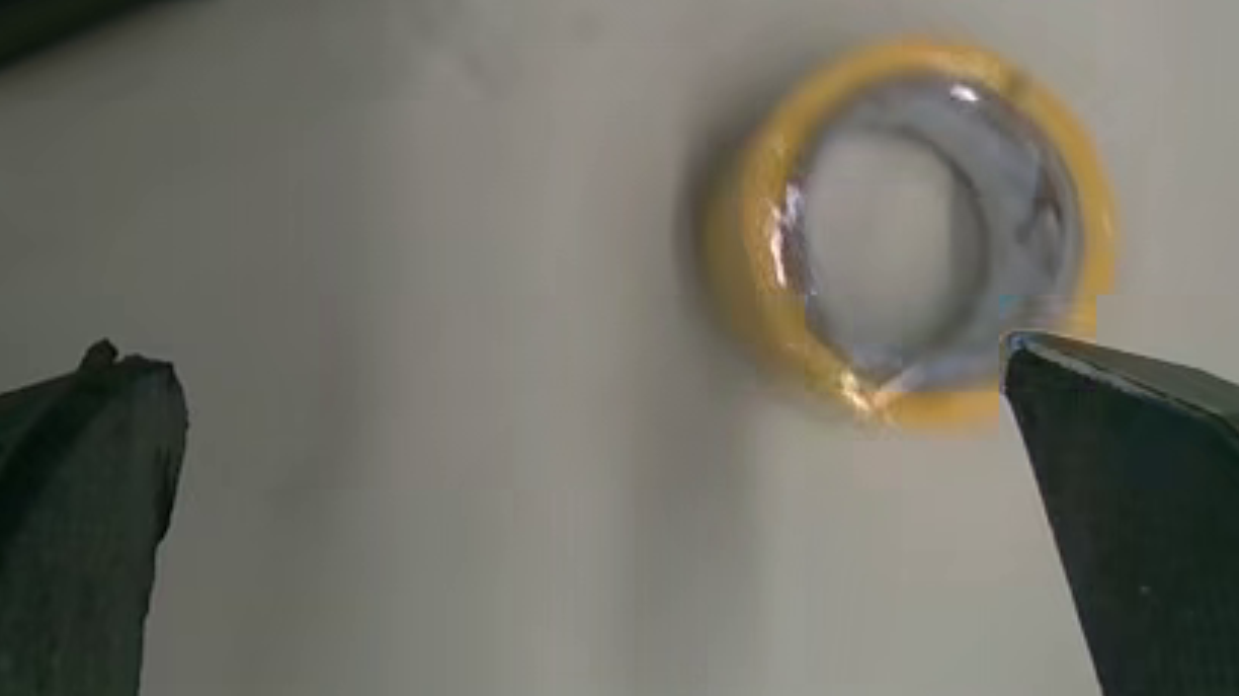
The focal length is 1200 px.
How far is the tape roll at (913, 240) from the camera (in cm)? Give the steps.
Physical span: about 4.8 cm
Opposite edges: (780, 374), (1057, 97)
Apparent span = sqrt((1057 - 780)^2 + (374 - 97)^2) = 392 px
Depth = focal length * physical span / apparent span = 1200 * 4.8 / 392 = 14.7 cm
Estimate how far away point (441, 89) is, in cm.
14.9
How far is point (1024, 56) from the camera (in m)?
0.16
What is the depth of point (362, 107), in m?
0.15
